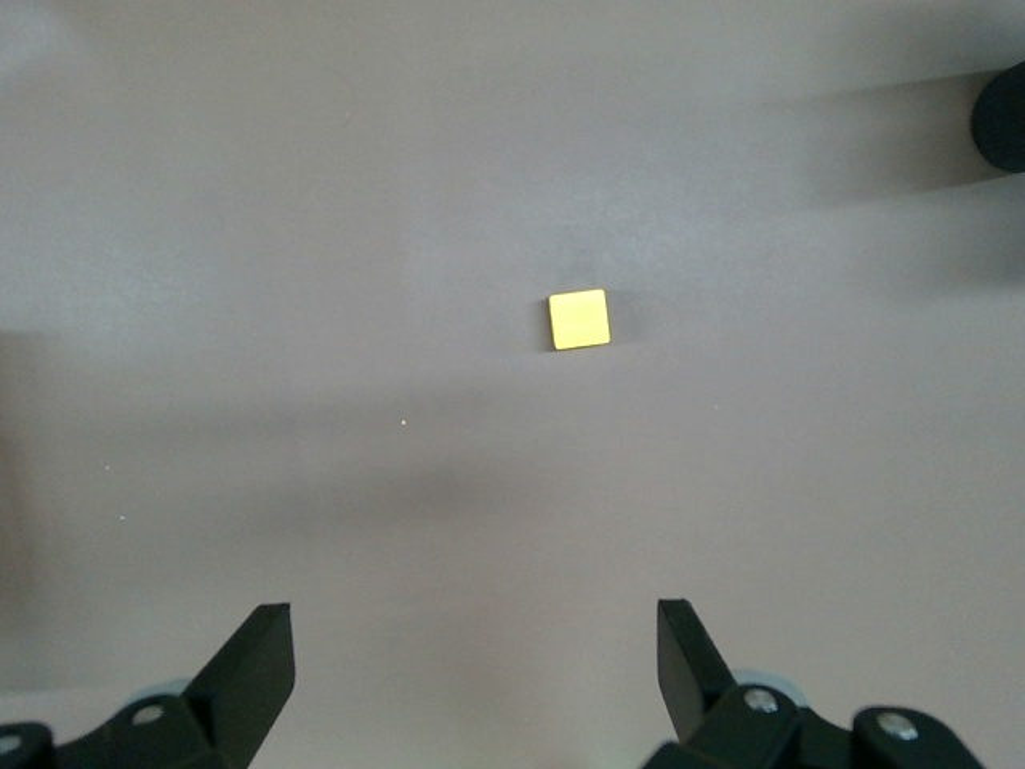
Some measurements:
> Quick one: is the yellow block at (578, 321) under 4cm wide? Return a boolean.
false
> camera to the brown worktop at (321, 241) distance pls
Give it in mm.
approximately 598mm
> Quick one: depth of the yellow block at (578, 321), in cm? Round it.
approximately 57cm
